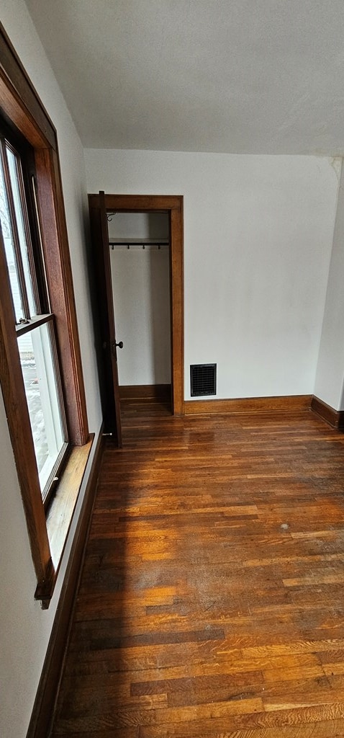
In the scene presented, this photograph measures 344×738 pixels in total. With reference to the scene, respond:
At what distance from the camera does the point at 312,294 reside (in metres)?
3.12

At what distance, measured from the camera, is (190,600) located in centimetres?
140

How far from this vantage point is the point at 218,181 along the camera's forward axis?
9.05 ft

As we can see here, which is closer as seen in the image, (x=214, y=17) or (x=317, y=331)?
(x=214, y=17)

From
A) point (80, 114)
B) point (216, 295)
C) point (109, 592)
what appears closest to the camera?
point (109, 592)

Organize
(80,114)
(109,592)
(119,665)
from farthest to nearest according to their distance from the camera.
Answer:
1. (80,114)
2. (109,592)
3. (119,665)

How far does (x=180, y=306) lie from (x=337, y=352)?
5.07ft

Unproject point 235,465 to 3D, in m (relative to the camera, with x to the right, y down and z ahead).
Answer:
(0.49, 0.73, 2.39)

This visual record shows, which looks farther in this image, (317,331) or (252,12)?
(317,331)

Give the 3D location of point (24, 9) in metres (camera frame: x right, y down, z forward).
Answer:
(-0.55, -1.34, 1.17)

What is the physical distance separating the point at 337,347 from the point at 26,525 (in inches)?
115

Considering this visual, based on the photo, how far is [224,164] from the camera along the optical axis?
2727 millimetres

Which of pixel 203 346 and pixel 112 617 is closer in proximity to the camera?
pixel 112 617

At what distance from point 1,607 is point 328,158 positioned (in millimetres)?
3674

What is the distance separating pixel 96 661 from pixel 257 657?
61cm

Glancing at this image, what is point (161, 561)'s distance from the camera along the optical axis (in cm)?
159

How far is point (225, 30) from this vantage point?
1.34 meters

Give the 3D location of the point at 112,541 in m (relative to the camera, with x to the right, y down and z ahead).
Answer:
(-0.33, 0.95, 1.72)

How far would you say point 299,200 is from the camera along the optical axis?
113 inches

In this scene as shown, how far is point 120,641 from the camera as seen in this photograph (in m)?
1.25

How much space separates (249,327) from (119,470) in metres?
1.84

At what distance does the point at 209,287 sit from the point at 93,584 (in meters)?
2.46

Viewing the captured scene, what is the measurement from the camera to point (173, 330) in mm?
3041
